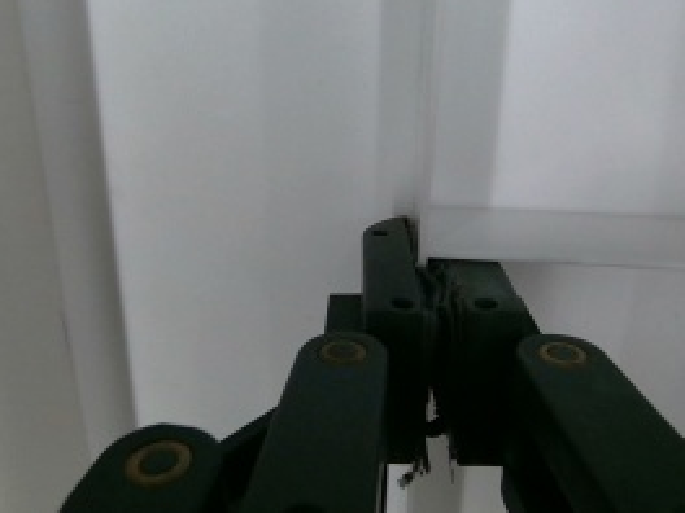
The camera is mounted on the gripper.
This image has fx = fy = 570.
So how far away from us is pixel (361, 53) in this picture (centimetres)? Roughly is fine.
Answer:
About 14 cm.
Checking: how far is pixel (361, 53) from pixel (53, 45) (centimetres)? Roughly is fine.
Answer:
About 9 cm.
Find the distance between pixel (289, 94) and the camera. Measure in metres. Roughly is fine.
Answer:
About 0.15 m.
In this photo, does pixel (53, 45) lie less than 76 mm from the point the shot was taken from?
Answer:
Nope.
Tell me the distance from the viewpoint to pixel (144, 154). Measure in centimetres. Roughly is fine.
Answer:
About 17 cm.
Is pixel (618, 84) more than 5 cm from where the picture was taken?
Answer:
Yep.
